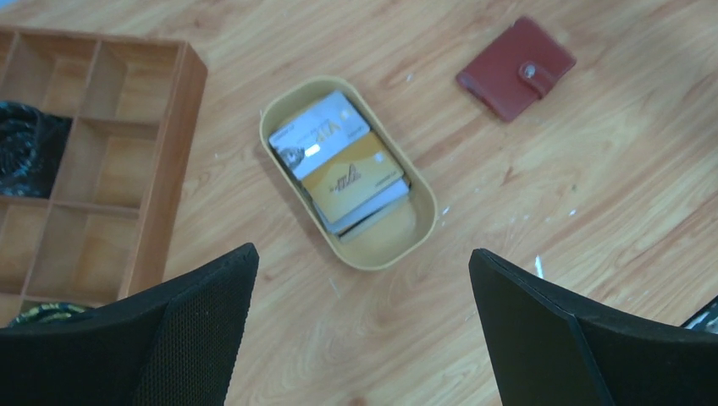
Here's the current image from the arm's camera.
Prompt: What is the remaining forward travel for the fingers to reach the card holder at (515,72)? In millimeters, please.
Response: 270mm

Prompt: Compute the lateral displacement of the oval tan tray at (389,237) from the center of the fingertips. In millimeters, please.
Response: Right 22mm

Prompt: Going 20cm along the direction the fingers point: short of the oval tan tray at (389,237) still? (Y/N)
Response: N

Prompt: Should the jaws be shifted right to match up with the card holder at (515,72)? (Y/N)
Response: Y

